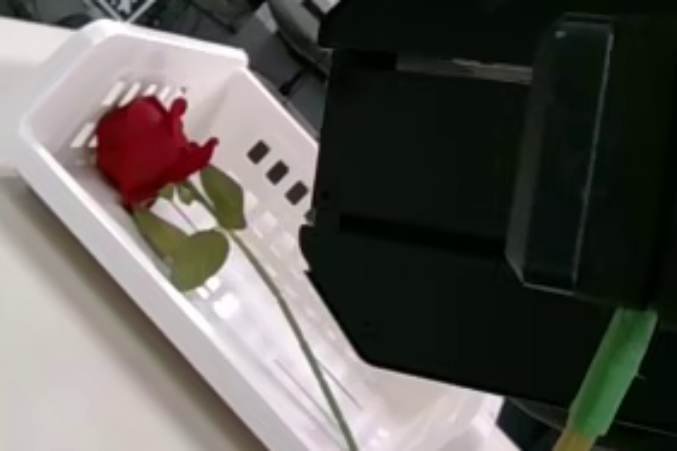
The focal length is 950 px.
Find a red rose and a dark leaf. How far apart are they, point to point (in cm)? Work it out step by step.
Red rose: pixel (140, 148), depth ~ 67.4 cm
Dark leaf: pixel (225, 196), depth ~ 70.7 cm
Offset across the image ~ 6.4 cm
Depth offset = 70.7 - 67.4 = 3.3 cm
Straight-line distance = sqrt(offset across the image**2 + depth offset**2) = sqrt(6.4**2 + 3.3**2) = 7.2 cm
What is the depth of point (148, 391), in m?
0.56
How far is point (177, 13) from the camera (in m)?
2.14
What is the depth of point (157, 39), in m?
0.68
